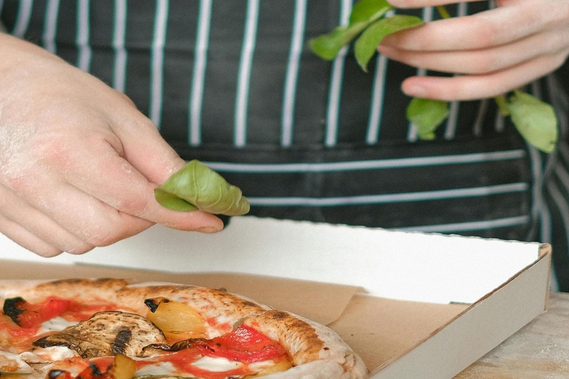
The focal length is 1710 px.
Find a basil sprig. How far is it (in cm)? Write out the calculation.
Pixel: (420, 108)
Edge pixels: (340, 26), (555, 142)
Size in the image = √((555 - 340)² + (142 - 26)²) = 244 px
Physical size ≈ 13.8 cm
Depth = focal length · physical size / size in the image = 1710 · 13.8 / 244 = 96.7 cm
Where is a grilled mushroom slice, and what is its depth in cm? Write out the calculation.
Pixel: (108, 335)
Edge pixels: (33, 342), (163, 334)
Size in the image = √((163 - 33)² + (342 - 334)²) = 130 px
Physical size ≈ 6.4 cm
Depth = focal length · physical size / size in the image = 1710 · 6.4 / 130 = 84.2 cm
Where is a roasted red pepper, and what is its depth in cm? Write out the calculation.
Pixel: (242, 346)
Edge pixels: (194, 343), (284, 347)
Size in the image = √((284 - 194)² + (347 - 343)²) = 90 px
Physical size ≈ 4.4 cm
Depth = focal length · physical size / size in the image = 1710 · 4.4 / 90 = 83.6 cm
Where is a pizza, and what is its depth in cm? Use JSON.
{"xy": [25, 370], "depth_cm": 80.2}
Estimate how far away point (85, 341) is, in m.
0.83
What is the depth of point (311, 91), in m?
1.02
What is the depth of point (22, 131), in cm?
81.1
